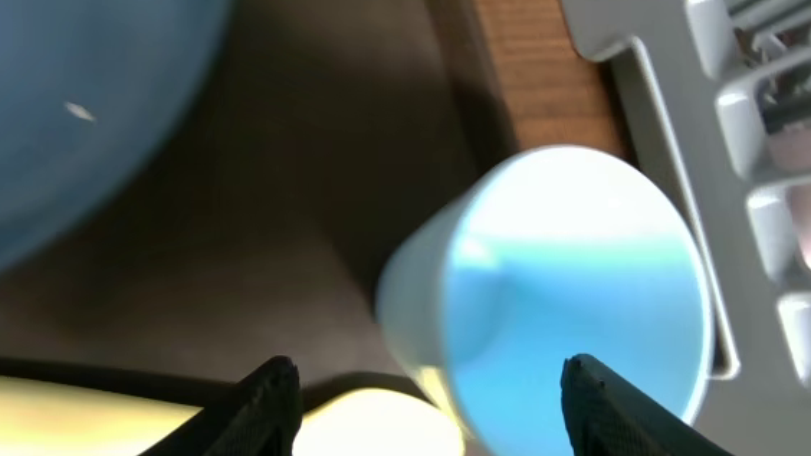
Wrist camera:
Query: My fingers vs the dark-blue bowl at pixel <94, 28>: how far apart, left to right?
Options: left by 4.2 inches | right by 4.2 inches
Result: left by 4.2 inches
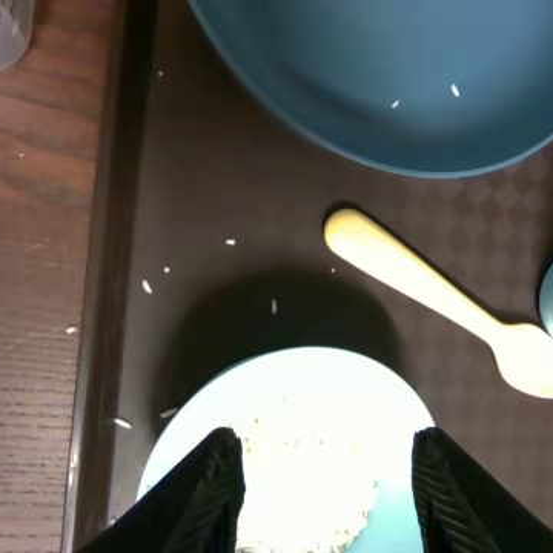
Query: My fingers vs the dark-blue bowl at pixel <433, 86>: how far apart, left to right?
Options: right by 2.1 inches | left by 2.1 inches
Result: right by 2.1 inches
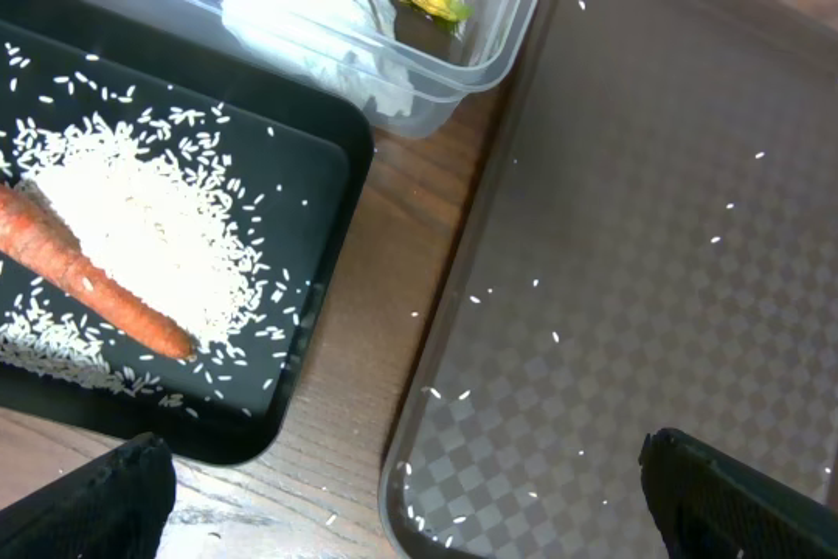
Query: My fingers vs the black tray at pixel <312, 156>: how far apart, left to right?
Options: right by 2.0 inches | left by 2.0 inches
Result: left by 2.0 inches
